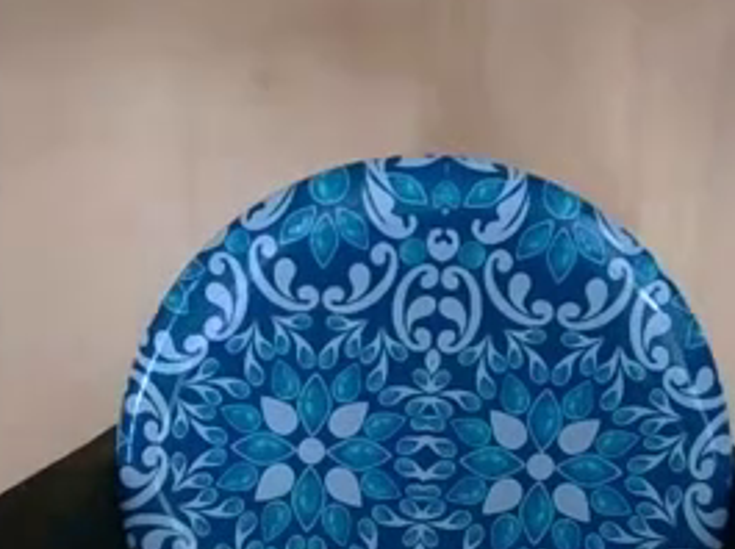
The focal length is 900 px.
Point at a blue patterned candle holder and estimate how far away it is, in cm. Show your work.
Pixel: (428, 431)
Edges: (120, 461), (730, 461)
Apparent size = 730 - 120 = 610 px
True size ~ 6.0 cm
Depth = focal length * true size / apparent size = 900 * 6.0 / 610 = 8.9 cm
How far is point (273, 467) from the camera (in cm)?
8.8
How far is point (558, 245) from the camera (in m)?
0.09
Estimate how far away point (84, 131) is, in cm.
18.6
